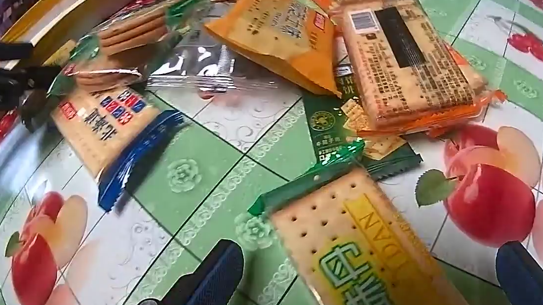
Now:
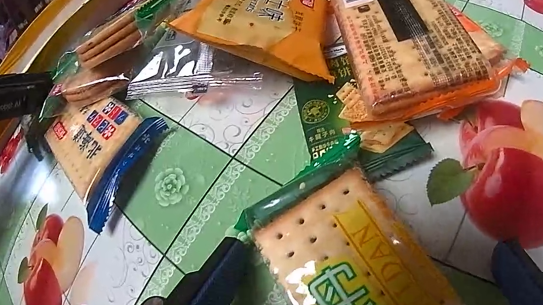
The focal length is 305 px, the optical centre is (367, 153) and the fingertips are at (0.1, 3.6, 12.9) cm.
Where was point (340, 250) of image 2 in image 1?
[348, 232]
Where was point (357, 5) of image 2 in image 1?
[365, 33]
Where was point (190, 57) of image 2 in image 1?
[211, 59]
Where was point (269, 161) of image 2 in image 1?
[279, 160]
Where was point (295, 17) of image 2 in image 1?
[311, 37]
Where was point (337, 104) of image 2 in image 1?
[341, 116]
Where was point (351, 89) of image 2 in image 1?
[354, 104]
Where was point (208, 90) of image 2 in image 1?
[225, 92]
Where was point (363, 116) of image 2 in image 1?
[365, 128]
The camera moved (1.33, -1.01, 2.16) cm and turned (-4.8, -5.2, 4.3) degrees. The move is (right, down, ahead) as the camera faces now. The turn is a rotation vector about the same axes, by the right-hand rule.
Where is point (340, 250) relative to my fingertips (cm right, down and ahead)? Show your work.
Same point in image 1: (348, 232)
Lens distortion: small
Corrected for the turn = (348, 232) rotated by (4.8, 5.2, -4.3) degrees = (381, 205)
Parallax in y = 205 - 250 = -45 px
Pixels from centre = 205 - 153 = 52 px
Depth = (focal length * move down - pixels from centre * move ahead) / parallax = (305 * (-1.01) - 52 * 2.16) / (-45) = (-308.05 - 112.32) / (-45) = -420.37 / (-45) = 9.3 cm
Right of the camera ≈ -0.9 cm
Down from the camera ≈ 3.1 cm
Offset = (right, down, depth) - fingertips = (-0.9, 3.1, 9.3) - (0.1, 3.6, 12.9) = (-1.0, -0.5, -3.6) cm
Between the fingers? maybe
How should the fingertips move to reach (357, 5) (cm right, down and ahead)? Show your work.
Same point in image 1: (365, 33)
Lens distortion: large, but it has little effect on this depth
Corrected for the turn = (365, 33) rotated by (4.8, 5.2, -4.3) degrees = (383, 2)
Parallax in x = 383 - 357 = 26 px
Pixels from centre = 383 - 367 = 16 px
Depth = (focal length * move right - pixels from centre * move ahead) / parallax = (305 * 1.33 - 16 * 2.16) / 26 = (405.65 - 34.56) / 26 = 371.09 / 26 = 14.3 cm
Right of the camera ≈ -0.5 cm
Down from the camera ≈ -7.6 cm
Offset = (right, down, depth) - fingertips = (-0.5, -7.6, 14.3) - (0.1, 3.6, 12.9) = (-0.6, -11.2, 1.4) cm
Between the fingers? no
